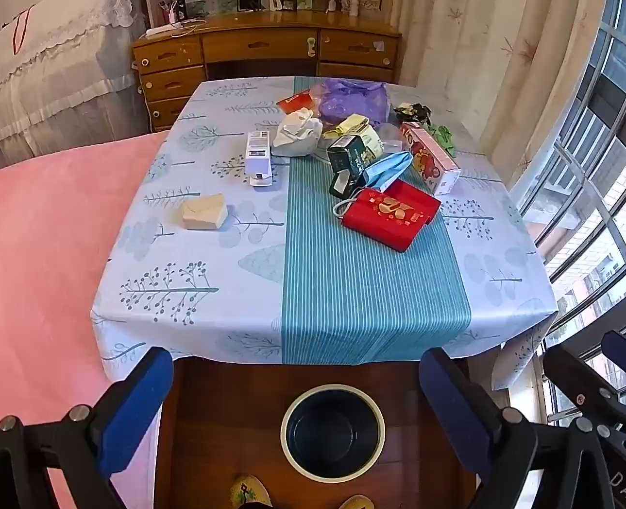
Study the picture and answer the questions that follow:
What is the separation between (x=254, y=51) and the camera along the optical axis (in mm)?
1039

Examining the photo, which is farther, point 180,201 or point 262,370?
point 262,370

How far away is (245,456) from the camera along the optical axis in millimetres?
736

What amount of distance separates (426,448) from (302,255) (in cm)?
83.5

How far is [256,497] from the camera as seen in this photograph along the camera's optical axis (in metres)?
0.624

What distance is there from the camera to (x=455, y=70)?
653mm

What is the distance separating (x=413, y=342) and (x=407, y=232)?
0.455ft

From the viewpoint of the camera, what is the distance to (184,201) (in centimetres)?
40.8

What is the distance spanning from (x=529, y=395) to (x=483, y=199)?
0.554 m

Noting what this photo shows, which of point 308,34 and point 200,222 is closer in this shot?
point 200,222

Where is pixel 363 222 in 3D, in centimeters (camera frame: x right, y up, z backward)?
(6.3, 4.0, -37.2)

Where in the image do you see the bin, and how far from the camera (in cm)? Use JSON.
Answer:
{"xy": [332, 431], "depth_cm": 79.7}

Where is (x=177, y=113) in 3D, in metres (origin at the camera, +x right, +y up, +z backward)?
(-0.654, 0.705, -1.252)

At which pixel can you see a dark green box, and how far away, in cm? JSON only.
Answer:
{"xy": [349, 158], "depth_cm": 36.8}

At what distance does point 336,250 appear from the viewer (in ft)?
1.215

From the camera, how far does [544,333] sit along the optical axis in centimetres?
37.3

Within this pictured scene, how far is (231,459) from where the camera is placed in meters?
0.725

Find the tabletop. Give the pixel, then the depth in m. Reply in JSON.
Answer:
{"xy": [323, 277], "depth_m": 0.347}

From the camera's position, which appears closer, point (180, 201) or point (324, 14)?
point (180, 201)

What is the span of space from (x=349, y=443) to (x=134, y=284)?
779 millimetres
